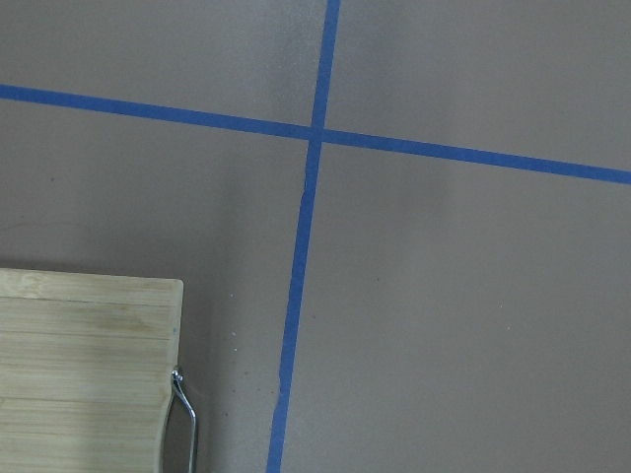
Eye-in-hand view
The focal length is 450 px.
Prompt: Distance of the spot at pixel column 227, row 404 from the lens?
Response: The distance from the camera to the spot at pixel column 227, row 404 is 33.7 centimetres.

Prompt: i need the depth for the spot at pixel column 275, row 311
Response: Looking through the camera, the spot at pixel column 275, row 311 is about 34.4 centimetres away.

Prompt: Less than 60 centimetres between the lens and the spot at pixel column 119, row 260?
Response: yes

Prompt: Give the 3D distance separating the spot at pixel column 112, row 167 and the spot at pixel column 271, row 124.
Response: The spot at pixel column 112, row 167 and the spot at pixel column 271, row 124 sit about 12.3 centimetres from each other.

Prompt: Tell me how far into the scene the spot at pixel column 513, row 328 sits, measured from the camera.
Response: Measured from the camera, the spot at pixel column 513, row 328 is 36.0 centimetres away.

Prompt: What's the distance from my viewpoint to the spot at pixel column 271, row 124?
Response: Looking through the camera, the spot at pixel column 271, row 124 is about 35.1 centimetres away.

